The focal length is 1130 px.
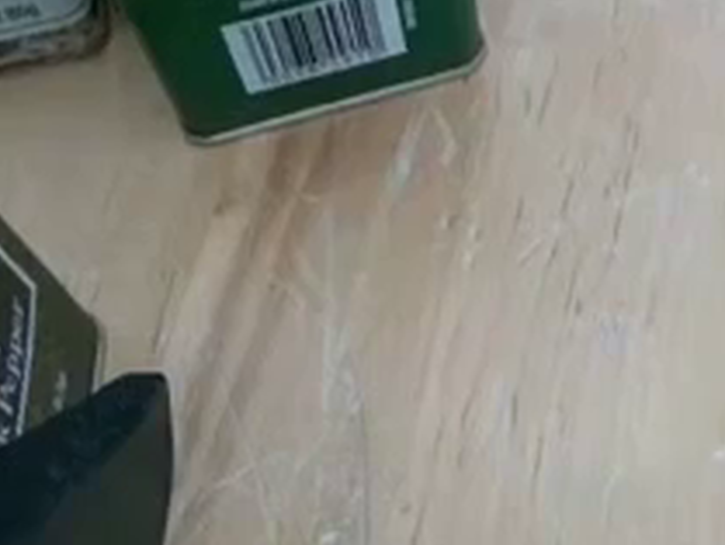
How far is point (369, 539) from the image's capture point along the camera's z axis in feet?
0.560

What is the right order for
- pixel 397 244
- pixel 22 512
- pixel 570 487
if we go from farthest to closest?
pixel 397 244, pixel 570 487, pixel 22 512

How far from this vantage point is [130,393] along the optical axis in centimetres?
9.7

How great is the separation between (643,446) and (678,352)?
16 mm

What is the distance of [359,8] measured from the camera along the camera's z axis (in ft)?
0.605

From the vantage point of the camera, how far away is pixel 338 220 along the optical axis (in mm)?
197

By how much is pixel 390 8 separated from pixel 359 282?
4.6cm

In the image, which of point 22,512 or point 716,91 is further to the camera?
point 716,91

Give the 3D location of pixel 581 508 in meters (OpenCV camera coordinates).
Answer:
(0.032, 0.035, 0.168)

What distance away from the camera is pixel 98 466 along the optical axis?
0.275 ft

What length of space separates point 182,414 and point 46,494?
0.356 feet

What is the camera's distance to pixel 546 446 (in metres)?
0.173

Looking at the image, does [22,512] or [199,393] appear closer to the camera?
[22,512]

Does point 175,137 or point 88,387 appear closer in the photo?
point 88,387

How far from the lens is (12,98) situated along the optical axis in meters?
0.222

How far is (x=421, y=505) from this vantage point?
17.2 centimetres

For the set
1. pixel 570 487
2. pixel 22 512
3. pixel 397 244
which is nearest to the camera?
pixel 22 512

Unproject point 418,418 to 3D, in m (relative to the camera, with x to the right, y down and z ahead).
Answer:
(0.009, 0.023, 0.178)

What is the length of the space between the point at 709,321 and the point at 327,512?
6.7cm

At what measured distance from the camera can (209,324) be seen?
192 millimetres

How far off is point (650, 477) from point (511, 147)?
0.062 m

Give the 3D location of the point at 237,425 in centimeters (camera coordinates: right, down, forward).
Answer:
(-2.0, 2.5, 18.3)

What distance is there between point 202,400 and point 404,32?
7.1cm
